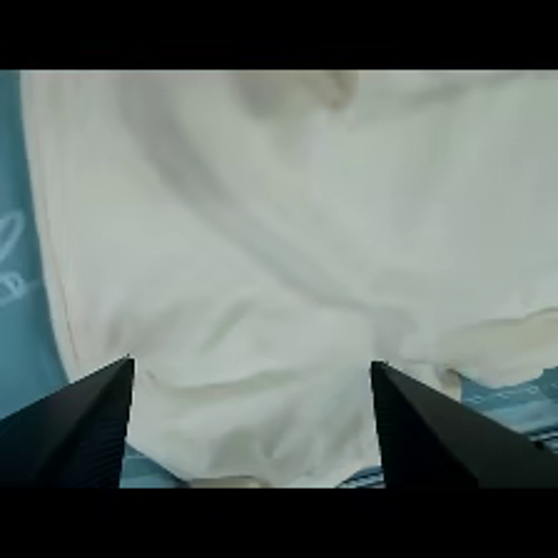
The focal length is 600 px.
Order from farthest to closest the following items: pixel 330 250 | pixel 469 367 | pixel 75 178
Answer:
pixel 469 367 > pixel 330 250 > pixel 75 178

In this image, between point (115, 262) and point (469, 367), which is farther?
point (469, 367)

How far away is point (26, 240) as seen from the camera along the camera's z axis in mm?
195

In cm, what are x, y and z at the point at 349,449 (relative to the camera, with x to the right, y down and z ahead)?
(5.5, 9.9, 36.7)

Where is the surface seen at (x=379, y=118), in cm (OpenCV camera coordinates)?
(4.5, -6.4, 22.3)

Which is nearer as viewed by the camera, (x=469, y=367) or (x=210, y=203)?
(x=210, y=203)

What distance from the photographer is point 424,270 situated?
0.298 metres

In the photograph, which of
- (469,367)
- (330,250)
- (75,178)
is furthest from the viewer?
(469,367)

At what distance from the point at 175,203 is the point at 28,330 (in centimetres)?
7.2

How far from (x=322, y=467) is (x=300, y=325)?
0.128 m

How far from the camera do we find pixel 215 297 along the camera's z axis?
0.247 metres

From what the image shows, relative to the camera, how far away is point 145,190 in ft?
0.661

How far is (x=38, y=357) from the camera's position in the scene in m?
0.229

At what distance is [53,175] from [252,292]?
0.100m

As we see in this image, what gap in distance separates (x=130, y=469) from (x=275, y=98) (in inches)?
7.90

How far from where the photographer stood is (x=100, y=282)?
218 millimetres

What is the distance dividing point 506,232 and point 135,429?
21.0 cm

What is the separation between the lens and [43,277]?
207 millimetres

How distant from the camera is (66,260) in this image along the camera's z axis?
205mm

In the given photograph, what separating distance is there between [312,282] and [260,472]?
0.145m

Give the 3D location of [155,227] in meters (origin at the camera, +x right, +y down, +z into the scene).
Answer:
(-0.037, -0.022, 0.213)

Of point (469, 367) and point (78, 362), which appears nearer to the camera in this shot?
point (78, 362)

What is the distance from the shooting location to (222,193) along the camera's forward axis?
21.5 centimetres
